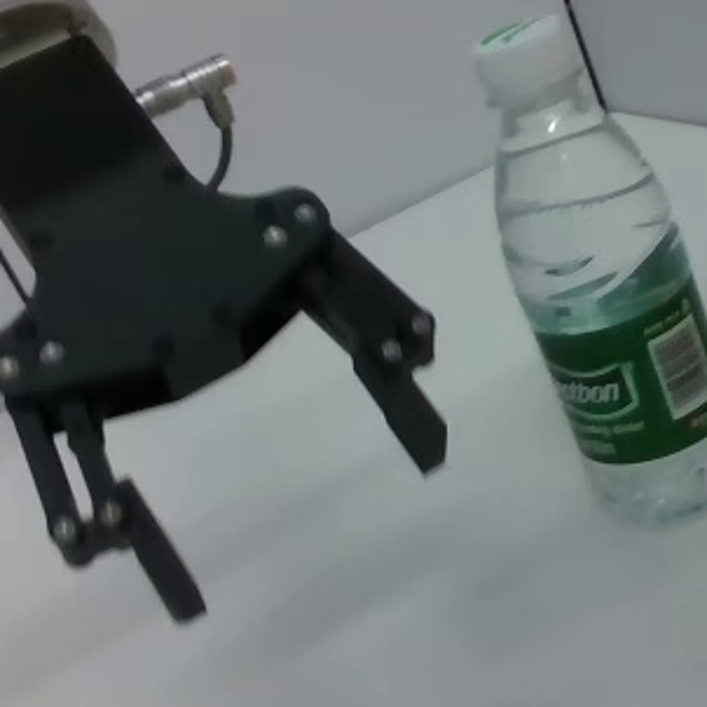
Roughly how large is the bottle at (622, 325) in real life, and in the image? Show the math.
Actual span ≈ 17.7 cm
Edge pixels: (504, 28), (697, 511)
Span in the image = √((697 − 504)² + (511 − 28)²) = 520 px
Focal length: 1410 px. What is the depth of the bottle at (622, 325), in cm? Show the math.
Depth = focal length × actual span / span in the image = 1410 × 17.7 / 520 = 48.0 cm
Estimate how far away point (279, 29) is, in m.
0.881
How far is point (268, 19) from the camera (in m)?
0.876
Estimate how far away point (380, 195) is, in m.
0.941
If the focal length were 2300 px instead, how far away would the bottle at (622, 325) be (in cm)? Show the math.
Depth = focal length × actual span / span in the image = 2300 × 17.7 / 520 = 78.3 cm
